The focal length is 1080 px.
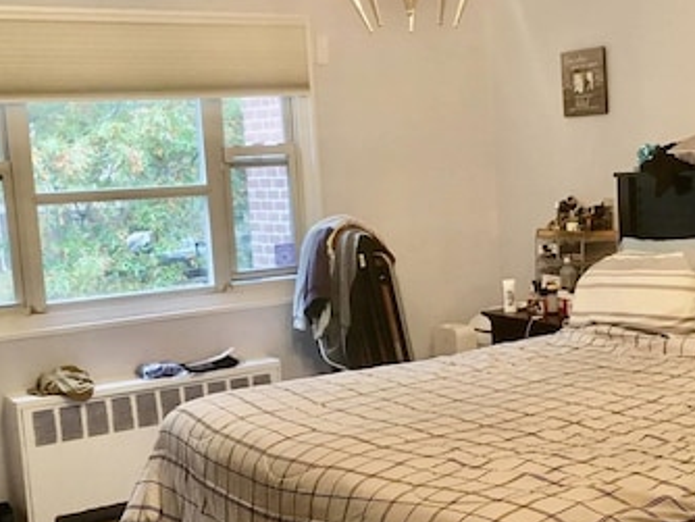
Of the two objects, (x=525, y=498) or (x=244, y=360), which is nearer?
(x=525, y=498)

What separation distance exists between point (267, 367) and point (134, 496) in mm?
1563

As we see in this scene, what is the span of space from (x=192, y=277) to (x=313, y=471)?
2520 millimetres

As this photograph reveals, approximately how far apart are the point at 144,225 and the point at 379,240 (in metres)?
1.00

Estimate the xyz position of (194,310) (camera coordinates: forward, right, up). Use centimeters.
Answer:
(473, -65, -22)

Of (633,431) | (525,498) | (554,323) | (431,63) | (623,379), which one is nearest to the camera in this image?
(525,498)

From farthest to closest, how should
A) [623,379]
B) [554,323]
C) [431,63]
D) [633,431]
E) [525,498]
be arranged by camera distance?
[431,63]
[554,323]
[623,379]
[633,431]
[525,498]

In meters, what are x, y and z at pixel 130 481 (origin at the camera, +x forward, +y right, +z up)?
(4.37, -0.86, -0.88)

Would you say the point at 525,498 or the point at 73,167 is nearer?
the point at 525,498

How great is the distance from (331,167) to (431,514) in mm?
3078

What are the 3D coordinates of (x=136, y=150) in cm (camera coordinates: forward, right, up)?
(470, -88, 46)

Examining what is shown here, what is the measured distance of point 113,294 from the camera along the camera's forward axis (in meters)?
4.70

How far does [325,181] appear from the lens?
16.4ft

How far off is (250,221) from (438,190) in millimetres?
948

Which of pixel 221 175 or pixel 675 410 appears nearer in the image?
pixel 675 410

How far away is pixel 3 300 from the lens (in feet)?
14.7

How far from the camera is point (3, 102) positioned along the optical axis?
4.34m

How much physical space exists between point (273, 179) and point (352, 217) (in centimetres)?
40

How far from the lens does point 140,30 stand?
15.0 feet

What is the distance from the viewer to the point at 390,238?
5183mm

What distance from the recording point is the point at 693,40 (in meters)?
4.16

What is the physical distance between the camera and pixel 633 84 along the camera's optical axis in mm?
4452

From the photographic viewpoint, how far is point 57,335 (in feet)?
14.6
